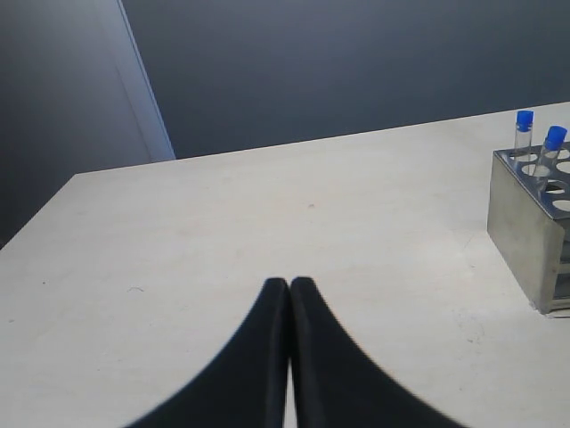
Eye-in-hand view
Relative to the camera, point column 447, row 267 sits at a depth of 40.9 cm.
Relative to the camera, point column 285, row 117 sits at a depth of 101.8 cm.
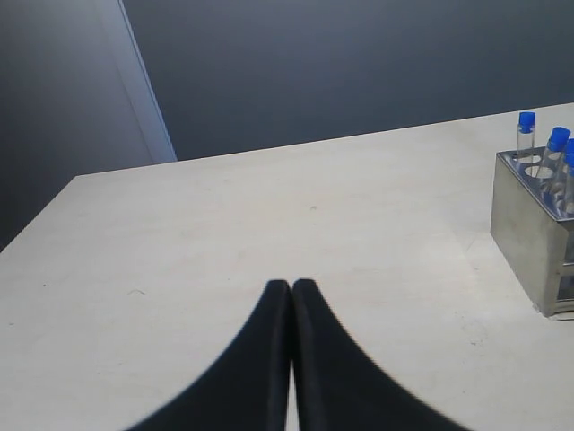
Relative to the camera, point column 386, row 120 sits at a depth of 104.2 cm.
Relative to the camera, point column 105, row 120 sits at a depth of 102.5 cm.
